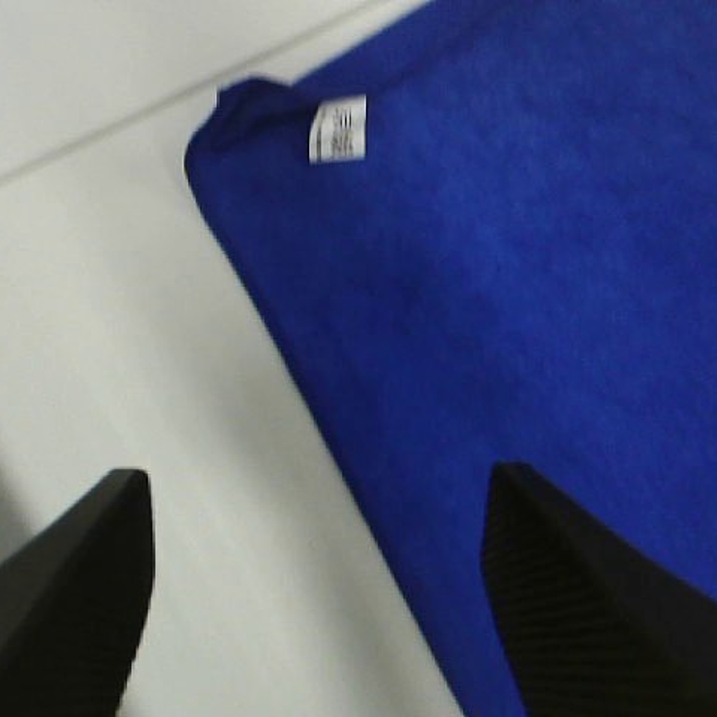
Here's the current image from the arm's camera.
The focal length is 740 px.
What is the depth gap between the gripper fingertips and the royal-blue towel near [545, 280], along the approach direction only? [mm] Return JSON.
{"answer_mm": 213}
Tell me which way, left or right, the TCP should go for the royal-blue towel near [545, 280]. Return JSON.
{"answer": "right"}
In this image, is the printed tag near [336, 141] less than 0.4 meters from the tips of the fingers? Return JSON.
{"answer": true}
